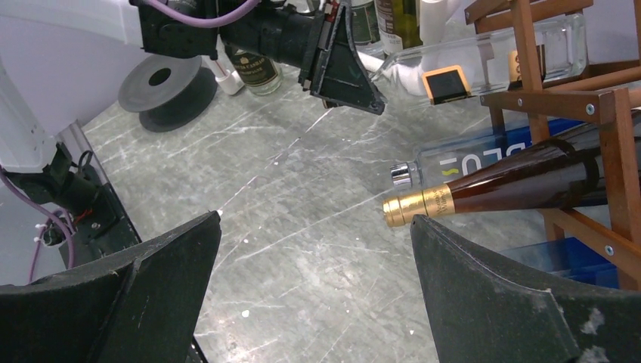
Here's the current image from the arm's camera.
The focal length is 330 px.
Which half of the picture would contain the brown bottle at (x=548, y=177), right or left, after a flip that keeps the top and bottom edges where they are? Left
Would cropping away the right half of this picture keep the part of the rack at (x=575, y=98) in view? No
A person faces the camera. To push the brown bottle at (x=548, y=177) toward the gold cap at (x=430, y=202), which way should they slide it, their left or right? Right
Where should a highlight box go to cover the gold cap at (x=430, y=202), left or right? Right
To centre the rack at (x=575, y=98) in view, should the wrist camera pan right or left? Right
